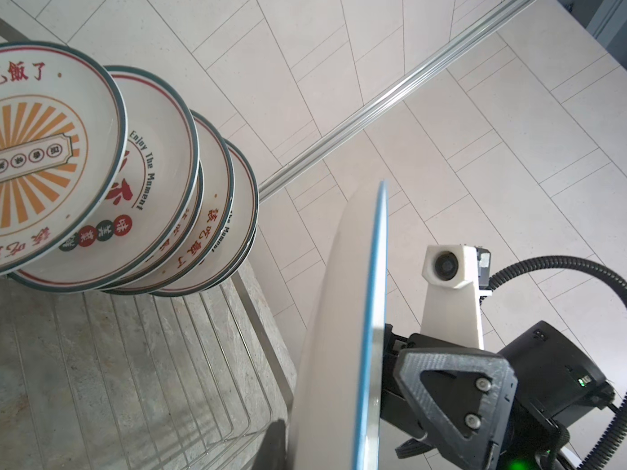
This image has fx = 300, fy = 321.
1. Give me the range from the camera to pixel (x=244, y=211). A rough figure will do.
36 centimeters.
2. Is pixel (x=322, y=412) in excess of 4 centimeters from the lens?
Yes.
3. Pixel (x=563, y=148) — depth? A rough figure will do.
72 centimeters.
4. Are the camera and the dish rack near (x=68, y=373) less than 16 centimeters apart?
No.
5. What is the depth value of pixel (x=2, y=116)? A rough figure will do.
23 centimeters.
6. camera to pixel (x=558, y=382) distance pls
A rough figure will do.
23 centimeters.
